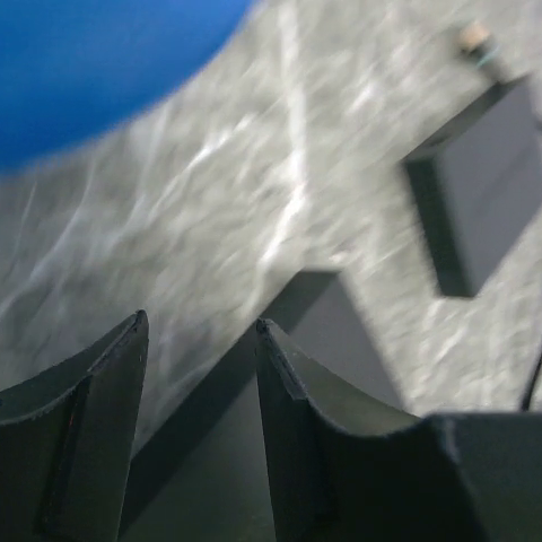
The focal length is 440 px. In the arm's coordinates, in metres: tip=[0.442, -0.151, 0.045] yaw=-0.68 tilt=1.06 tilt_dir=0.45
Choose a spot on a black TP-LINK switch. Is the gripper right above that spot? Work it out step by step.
Black TP-LINK switch: at (477, 175)
Where the gripper would land: (156, 320)
Gap right in the picture ~ 0.212 m
Gap up in the picture ~ 0.085 m
Picture right, in the arm's axes = (cos(yaw), sin(yaw)) = (cos(-0.68), sin(-0.68)) = (0.778, -0.629)
Picture up, in the arm's axes = (-sin(yaw), cos(yaw)) = (0.629, 0.778)
Move = gap right * picture right + gap up * picture up = 0.212 * (0.778, -0.629) + 0.085 * (0.629, 0.778) = (0.218, -0.067) m
Target = tip + move = (0.442, -0.151) + (0.218, -0.067) = (0.660, -0.218) m
Distance to move = sqrt(0.218**2 + (-0.067)**2) = 0.228 m
Lined up (within 0.02 m)? 0.228 >= 0.02, so no
